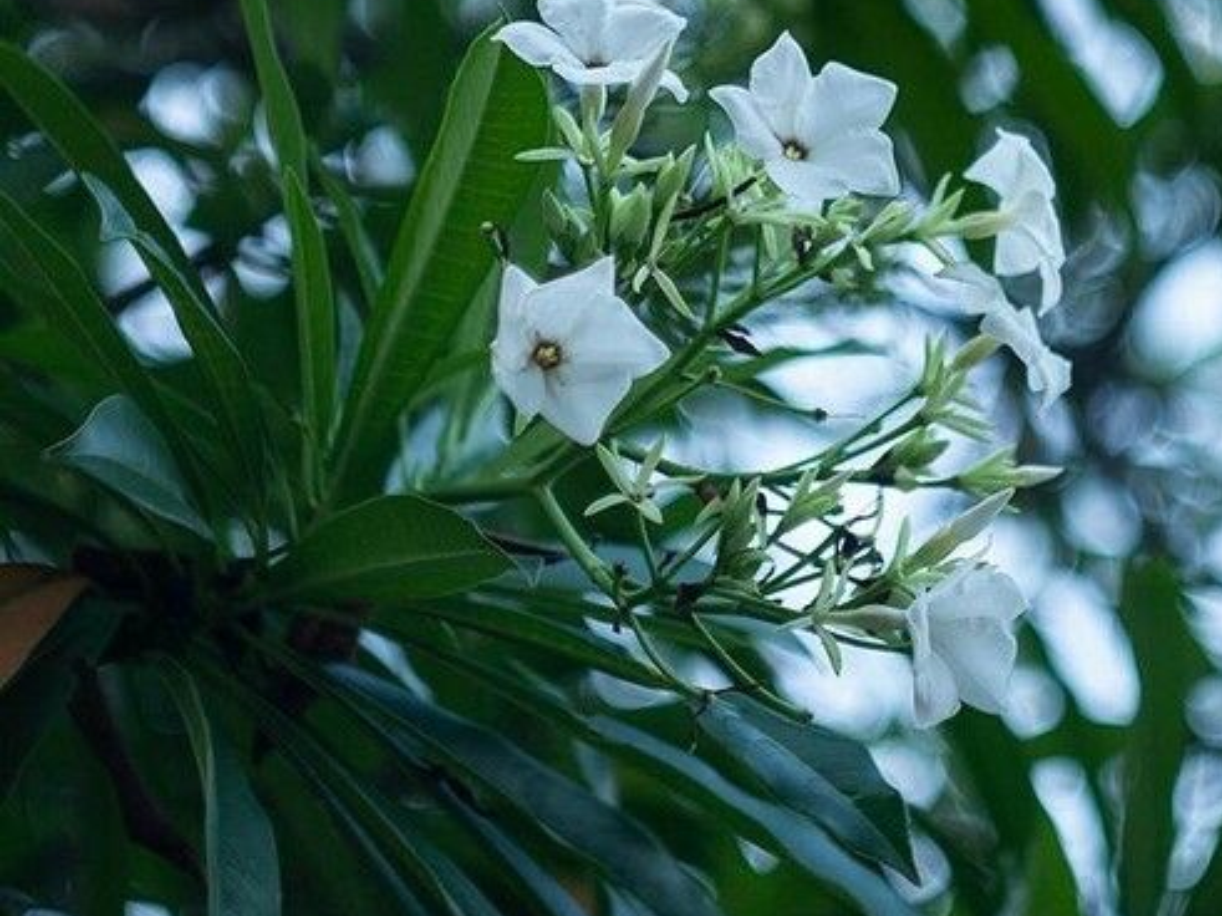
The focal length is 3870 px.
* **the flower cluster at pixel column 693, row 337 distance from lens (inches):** 40.2
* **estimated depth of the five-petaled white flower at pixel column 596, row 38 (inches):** 40.2
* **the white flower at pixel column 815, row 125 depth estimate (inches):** 40.0
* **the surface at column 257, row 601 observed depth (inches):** 43.1
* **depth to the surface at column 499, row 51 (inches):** 40.5
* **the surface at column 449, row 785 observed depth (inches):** 45.5
